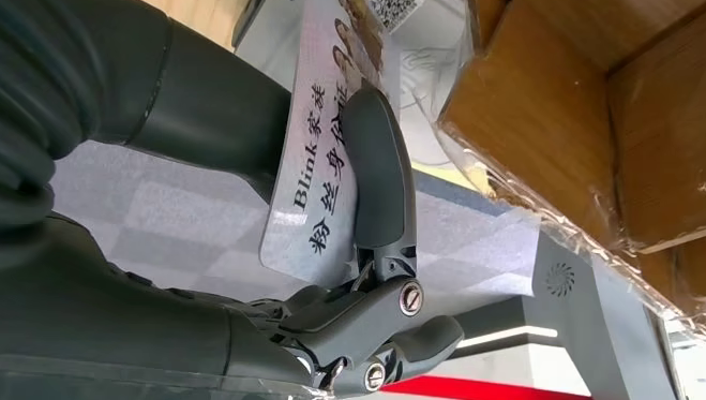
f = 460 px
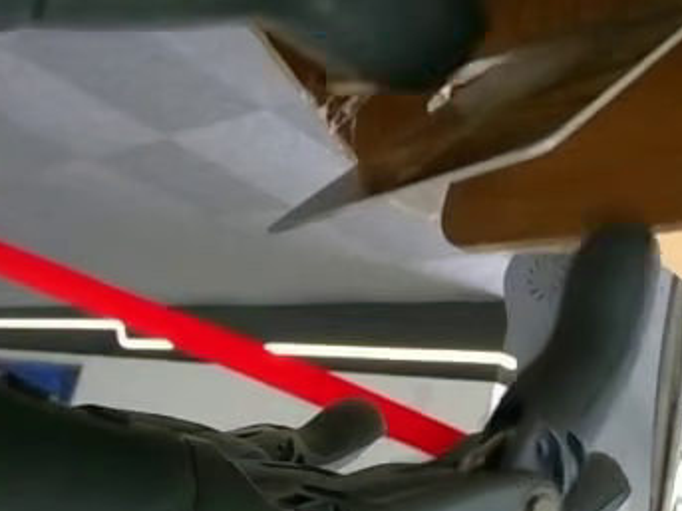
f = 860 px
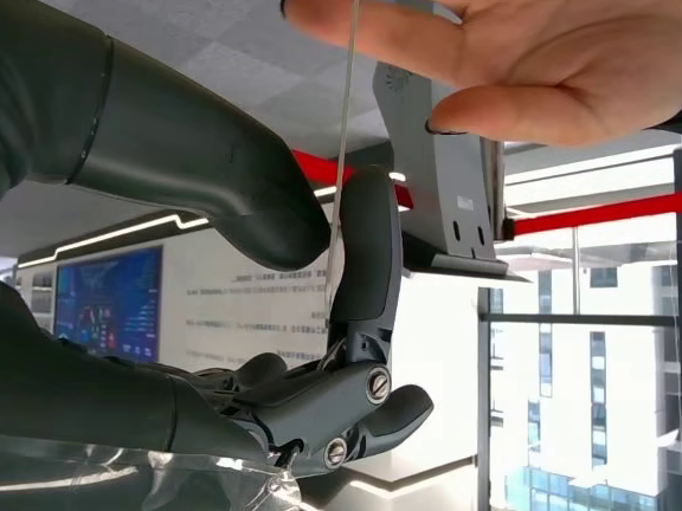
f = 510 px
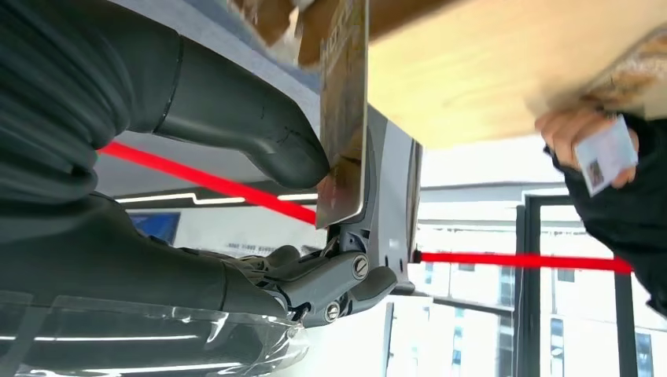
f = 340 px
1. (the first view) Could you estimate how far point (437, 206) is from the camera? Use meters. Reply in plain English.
The camera is 2.01 m from point (437, 206).
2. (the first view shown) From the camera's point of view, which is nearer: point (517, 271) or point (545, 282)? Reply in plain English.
point (545, 282)
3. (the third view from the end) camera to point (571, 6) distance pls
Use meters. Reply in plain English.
Roughly 0.13 m from the viewpoint.
